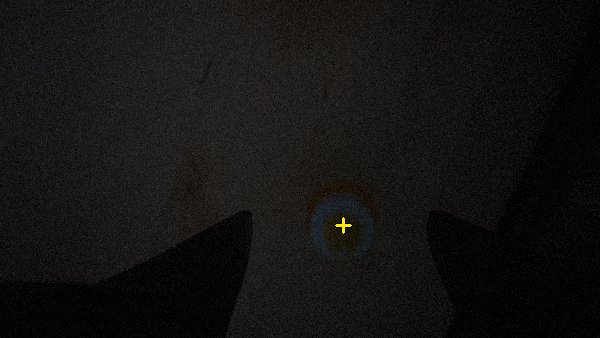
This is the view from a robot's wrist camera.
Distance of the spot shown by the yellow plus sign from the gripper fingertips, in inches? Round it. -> The Euclidean distance from the gripper fingertips to the spot shown by the yellow plus sign is 1 inch.
